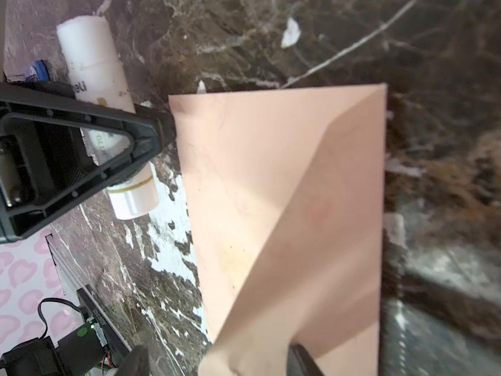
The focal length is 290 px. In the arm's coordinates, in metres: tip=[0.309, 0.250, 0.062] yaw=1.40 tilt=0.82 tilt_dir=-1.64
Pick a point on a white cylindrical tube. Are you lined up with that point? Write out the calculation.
White cylindrical tube: pixel (85, 36)
Where the gripper would land if lowered vertically: (298, 251)
Offset right in the picture: about -0.101 m
Offset up in the picture: about 0.073 m
Picture right, in the arm's axes = (cos(yaw), sin(yaw)) = (cos(1.40), sin(1.40)) = (0.170, 0.985)
Picture up, in the arm's axes = (-sin(yaw), cos(yaw)) = (-0.985, 0.170)
Move = offset right * picture right + offset up * picture up = -0.101 * (0.170, 0.985) + 0.073 * (-0.985, 0.170) = (-0.089, -0.087) m
Target = tip + move = (0.309, 0.250) + (-0.089, -0.087) = (0.220, 0.163) m
Length of the move = sqrt((-0.089)^2 + (-0.087)^2) = 0.124 m
Lined up (within 0.02 m)? 0.124 >= 0.02, so no
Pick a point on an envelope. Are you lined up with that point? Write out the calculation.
Envelope: pixel (282, 154)
Where the gripper would land if lowered vertically: (298, 251)
Offset right in the picture: about -0.015 m
Offset up in the picture: about 0.038 m
Picture right, in the arm's axes = (cos(yaw), sin(yaw)) = (cos(1.40), sin(1.40)) = (0.170, 0.985)
Picture up, in the arm's axes = (-sin(yaw), cos(yaw)) = (-0.985, 0.170)
Move = offset right * picture right + offset up * picture up = -0.015 * (0.170, 0.985) + 0.038 * (-0.985, 0.170) = (-0.040, -0.008) m
Target = tip + move = (0.309, 0.250) + (-0.040, -0.008) = (0.269, 0.242) m
Length of the move = sqrt((-0.040)^2 + (-0.008)^2) = 0.041 m
Lined up (within 0.02 m)? 0.041 >= 0.02, so no
